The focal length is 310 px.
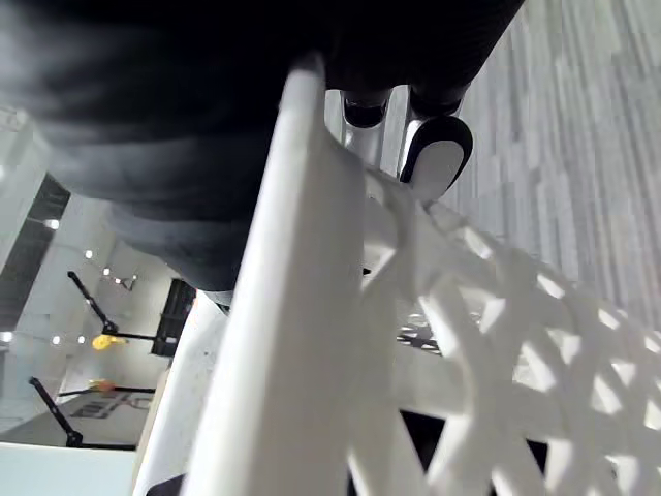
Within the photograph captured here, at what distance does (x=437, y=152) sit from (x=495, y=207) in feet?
2.704

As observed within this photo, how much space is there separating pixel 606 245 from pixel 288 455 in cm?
76.2

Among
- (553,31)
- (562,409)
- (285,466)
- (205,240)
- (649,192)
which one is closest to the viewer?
(285,466)

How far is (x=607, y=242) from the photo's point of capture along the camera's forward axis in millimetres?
576

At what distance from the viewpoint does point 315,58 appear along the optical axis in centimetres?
4.4

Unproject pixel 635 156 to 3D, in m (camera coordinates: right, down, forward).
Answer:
(0.572, -0.188, 0.560)

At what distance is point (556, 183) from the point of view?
2.238 ft

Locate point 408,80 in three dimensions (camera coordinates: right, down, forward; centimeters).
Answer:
(1.8, -3.7, 6.4)

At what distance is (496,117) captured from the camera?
2.821ft

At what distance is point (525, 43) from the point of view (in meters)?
0.819

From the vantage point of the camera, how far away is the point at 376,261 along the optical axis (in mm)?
49

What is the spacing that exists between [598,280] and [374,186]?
2.385ft

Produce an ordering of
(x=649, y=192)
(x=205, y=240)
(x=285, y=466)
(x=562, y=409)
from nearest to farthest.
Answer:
(x=285, y=466) < (x=205, y=240) < (x=562, y=409) < (x=649, y=192)

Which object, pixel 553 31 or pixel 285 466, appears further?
pixel 553 31

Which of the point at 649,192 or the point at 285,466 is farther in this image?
the point at 649,192

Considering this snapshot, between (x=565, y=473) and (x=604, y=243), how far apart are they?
2.268ft

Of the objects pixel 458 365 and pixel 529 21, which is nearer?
pixel 458 365

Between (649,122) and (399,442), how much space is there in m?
0.813

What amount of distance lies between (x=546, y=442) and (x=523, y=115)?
933 mm

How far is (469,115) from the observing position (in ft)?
3.128

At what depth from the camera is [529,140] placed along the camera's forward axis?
0.757m

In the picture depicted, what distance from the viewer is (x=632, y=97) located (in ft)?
1.882

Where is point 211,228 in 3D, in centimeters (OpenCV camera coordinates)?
(-2.1, -0.6, 6.0)
